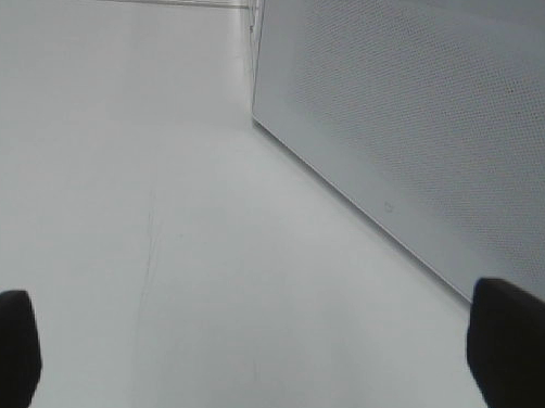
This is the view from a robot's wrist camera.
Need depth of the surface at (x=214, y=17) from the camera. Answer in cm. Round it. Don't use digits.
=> Sixty-seven centimetres.
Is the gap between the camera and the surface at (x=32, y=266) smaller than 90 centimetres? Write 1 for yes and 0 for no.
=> 1
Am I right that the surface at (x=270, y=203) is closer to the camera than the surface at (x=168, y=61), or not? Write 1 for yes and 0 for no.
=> 1
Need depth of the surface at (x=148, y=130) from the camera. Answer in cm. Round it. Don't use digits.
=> Fifty-two centimetres.
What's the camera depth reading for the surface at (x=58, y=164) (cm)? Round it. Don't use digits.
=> Forty-eight centimetres.
